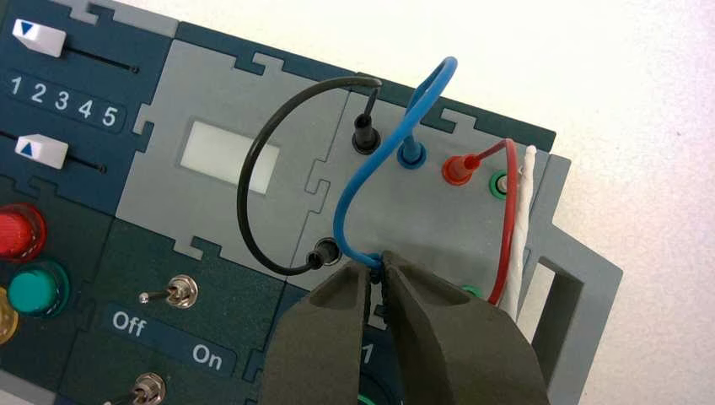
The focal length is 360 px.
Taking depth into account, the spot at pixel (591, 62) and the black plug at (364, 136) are 20 cm apart.
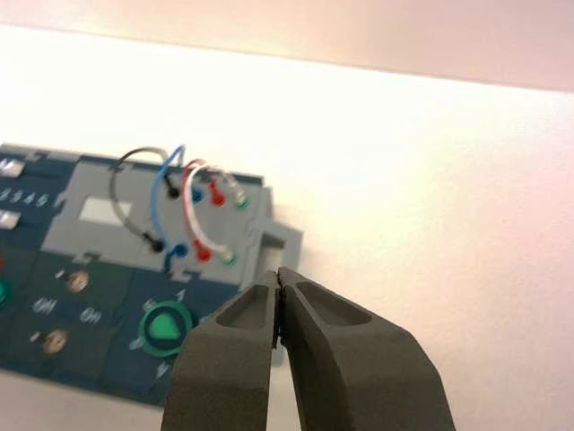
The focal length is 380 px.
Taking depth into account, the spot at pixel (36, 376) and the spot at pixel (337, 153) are 39 cm apart.
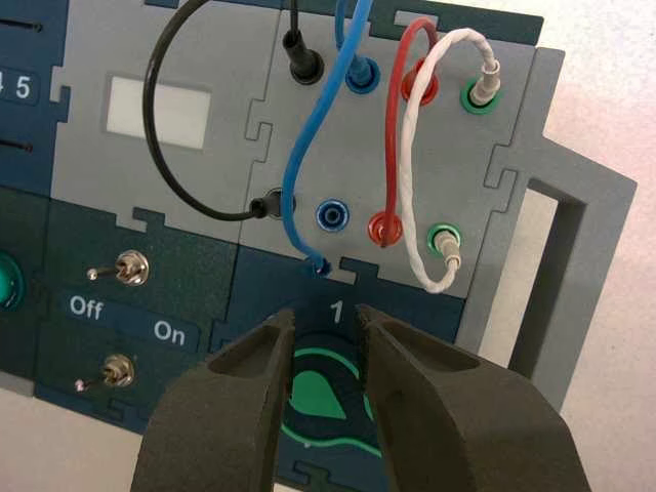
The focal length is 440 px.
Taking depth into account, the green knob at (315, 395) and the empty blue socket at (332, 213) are 7 cm apart.
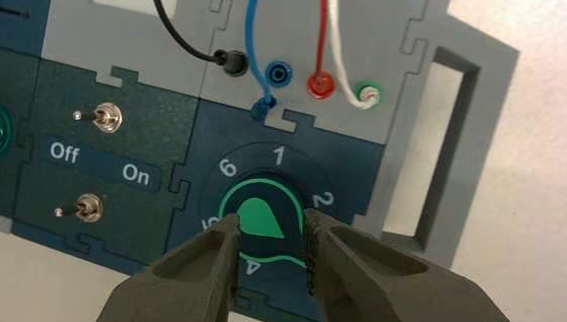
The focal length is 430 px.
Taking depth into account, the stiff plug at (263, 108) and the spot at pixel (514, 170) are 18 cm apart.
